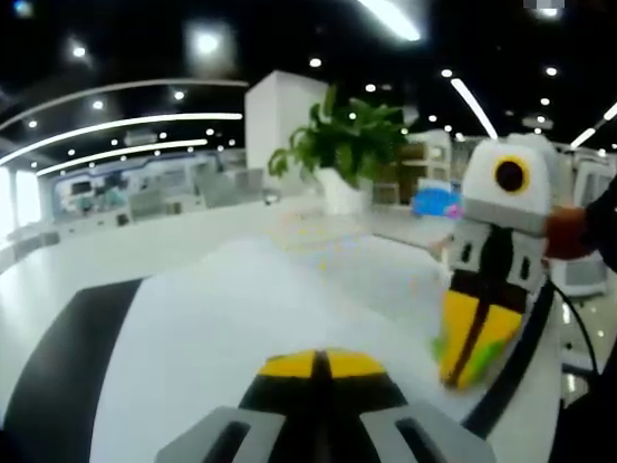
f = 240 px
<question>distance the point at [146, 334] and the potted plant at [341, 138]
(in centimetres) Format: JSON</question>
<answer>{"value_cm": 54.2}</answer>
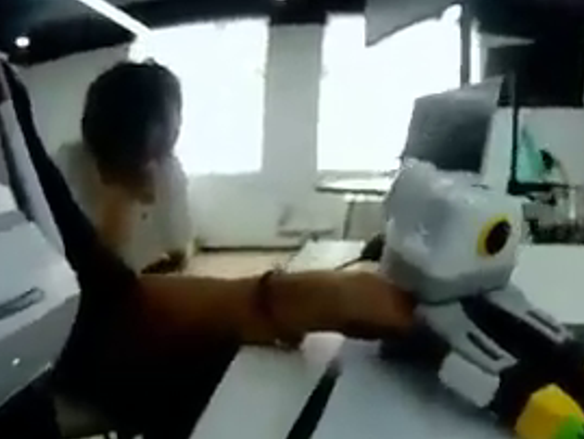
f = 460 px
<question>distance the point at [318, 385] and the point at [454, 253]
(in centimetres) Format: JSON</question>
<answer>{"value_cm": 13.2}</answer>
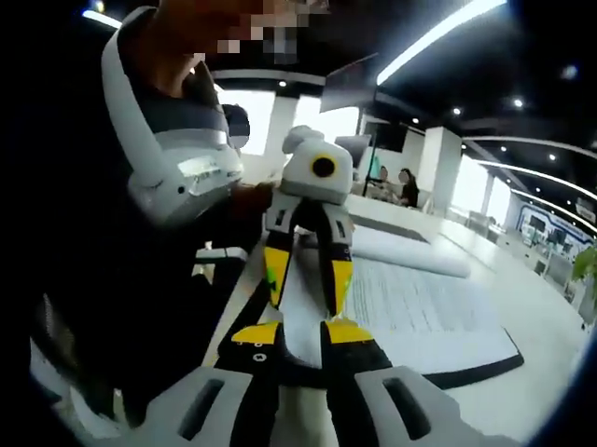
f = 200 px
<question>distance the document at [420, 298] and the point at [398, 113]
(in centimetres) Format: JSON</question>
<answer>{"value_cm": 523.9}</answer>
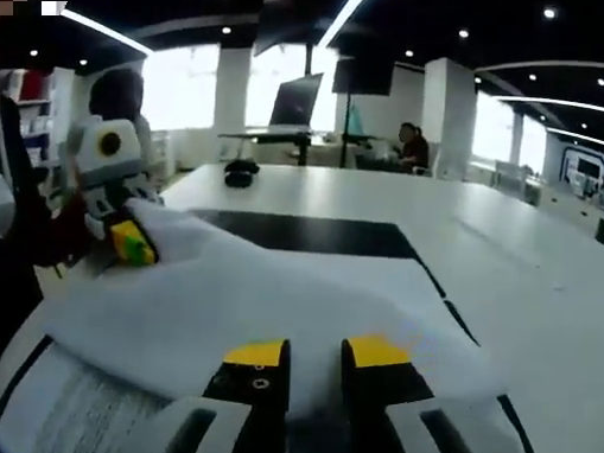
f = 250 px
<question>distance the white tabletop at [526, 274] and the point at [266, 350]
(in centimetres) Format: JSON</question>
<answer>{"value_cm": 33.8}</answer>
